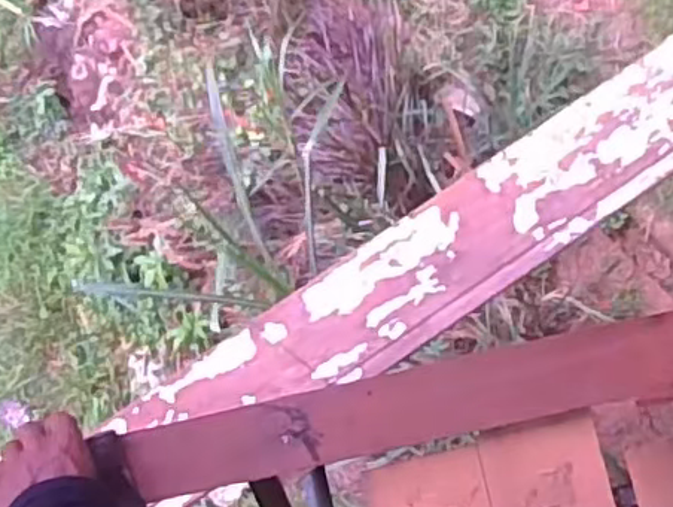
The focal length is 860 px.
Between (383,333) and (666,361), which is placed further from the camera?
(383,333)

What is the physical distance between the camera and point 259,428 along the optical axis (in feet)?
2.53

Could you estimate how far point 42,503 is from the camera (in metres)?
0.64

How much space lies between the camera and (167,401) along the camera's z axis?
1395 millimetres

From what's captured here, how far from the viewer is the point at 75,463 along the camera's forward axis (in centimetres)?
70.2

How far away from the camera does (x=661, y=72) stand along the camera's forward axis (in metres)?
1.44

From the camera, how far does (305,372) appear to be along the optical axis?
1.37 metres

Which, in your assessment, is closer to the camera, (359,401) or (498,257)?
(359,401)

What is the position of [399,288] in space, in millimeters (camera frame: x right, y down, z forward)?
(104, 59, 1402)

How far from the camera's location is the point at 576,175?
4.653 feet

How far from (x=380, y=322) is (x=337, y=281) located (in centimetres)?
9.7

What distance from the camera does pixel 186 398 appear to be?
1390mm

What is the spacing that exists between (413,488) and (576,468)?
0.900 feet

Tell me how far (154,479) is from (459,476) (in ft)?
2.48

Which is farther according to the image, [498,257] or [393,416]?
[498,257]

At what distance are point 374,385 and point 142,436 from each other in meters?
0.22

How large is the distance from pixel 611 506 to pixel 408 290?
49.0 centimetres

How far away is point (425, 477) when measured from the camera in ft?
4.65

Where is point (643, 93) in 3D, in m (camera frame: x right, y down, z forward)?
(0.507, -0.261, 1.426)

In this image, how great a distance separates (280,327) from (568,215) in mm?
508

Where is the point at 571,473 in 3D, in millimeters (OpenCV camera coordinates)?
(389, 364, 1389)
